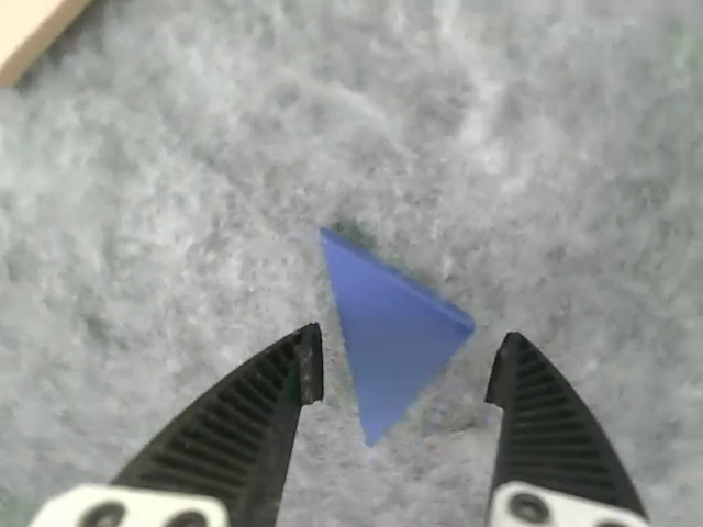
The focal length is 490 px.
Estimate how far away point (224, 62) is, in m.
0.11
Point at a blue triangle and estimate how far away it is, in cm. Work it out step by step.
Position in the image: (390, 331)
Opposite edges: (344, 337), (463, 311)
Apparent size = sqrt((463 - 344)^2 + (337 - 311)^2) = 122 px
Actual size: about 3.1 cm
Distance = focal length * actual size / apparent size = 490 * 3.1 / 122 = 12.5 cm
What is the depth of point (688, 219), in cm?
12.7
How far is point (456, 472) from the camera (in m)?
0.16
